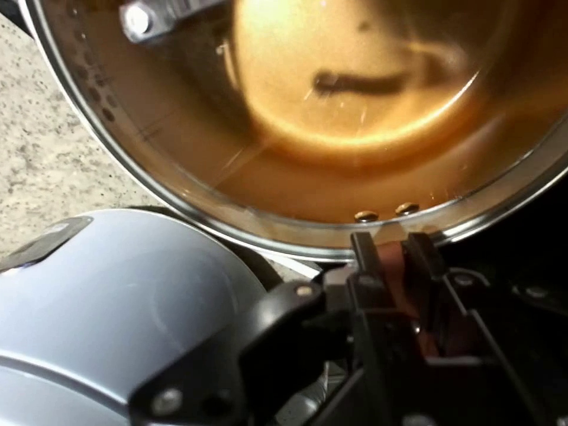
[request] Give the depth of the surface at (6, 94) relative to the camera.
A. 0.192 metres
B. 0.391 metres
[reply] B. 0.391 metres
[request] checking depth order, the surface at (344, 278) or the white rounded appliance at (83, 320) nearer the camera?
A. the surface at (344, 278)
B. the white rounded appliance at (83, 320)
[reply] A. the surface at (344, 278)
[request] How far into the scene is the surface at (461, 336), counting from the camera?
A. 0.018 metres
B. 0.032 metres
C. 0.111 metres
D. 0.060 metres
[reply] C. 0.111 metres
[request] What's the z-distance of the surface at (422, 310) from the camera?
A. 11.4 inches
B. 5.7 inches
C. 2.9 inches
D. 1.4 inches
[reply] B. 5.7 inches
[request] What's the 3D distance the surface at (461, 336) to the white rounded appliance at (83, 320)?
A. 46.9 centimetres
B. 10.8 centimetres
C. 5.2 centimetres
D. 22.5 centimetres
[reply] D. 22.5 centimetres
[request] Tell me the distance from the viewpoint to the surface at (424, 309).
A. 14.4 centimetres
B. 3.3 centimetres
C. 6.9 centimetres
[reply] A. 14.4 centimetres
